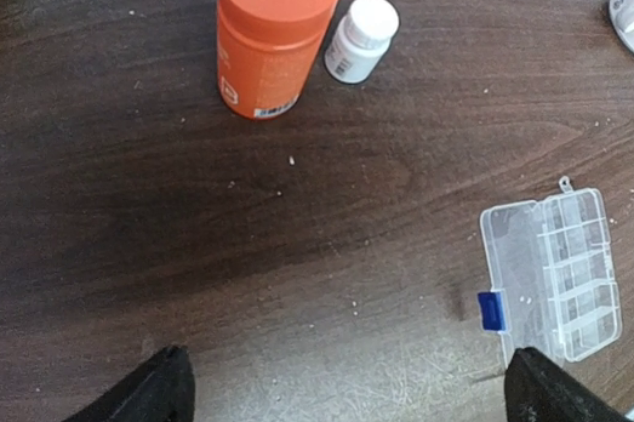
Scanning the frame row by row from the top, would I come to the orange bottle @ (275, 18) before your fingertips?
Yes.

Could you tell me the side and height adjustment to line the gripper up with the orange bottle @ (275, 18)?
Shift it 2.9 cm left and 7.6 cm up.

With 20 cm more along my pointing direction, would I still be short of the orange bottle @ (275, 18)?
No

